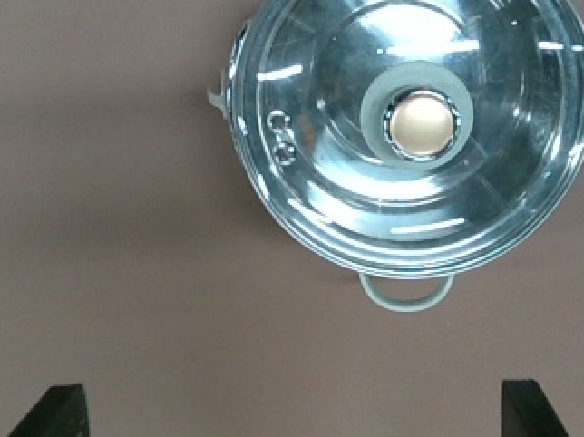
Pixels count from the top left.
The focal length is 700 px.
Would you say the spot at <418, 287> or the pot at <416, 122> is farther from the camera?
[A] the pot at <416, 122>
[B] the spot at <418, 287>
B
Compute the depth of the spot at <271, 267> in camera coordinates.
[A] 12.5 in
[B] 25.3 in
B
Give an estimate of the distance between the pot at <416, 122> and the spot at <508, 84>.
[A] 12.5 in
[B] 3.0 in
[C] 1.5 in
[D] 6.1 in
D
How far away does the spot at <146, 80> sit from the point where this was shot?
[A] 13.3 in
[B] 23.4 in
B
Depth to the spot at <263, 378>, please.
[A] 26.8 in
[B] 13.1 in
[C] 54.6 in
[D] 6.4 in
A
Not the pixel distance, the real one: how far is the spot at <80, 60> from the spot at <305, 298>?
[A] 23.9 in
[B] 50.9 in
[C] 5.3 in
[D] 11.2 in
D
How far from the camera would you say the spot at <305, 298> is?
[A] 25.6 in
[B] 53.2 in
A
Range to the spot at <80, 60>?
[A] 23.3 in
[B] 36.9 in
A
